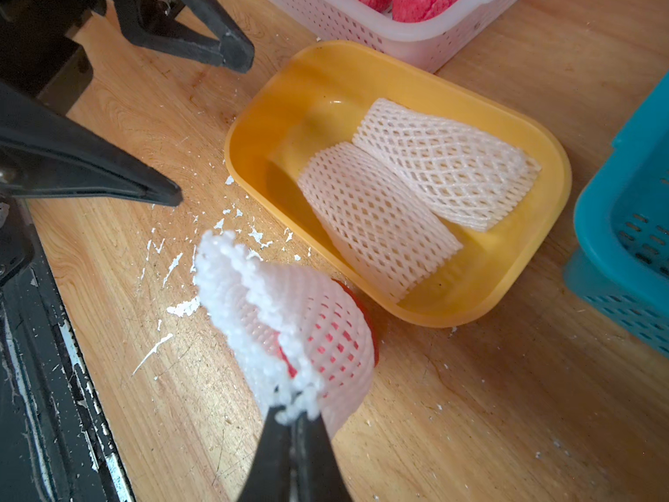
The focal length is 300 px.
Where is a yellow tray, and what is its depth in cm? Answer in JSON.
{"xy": [307, 111], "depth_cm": 32.7}
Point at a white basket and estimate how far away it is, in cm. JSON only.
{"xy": [454, 28], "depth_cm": 21.2}
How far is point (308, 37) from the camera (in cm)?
38.6
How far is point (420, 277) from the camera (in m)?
0.213
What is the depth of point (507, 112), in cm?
21.4
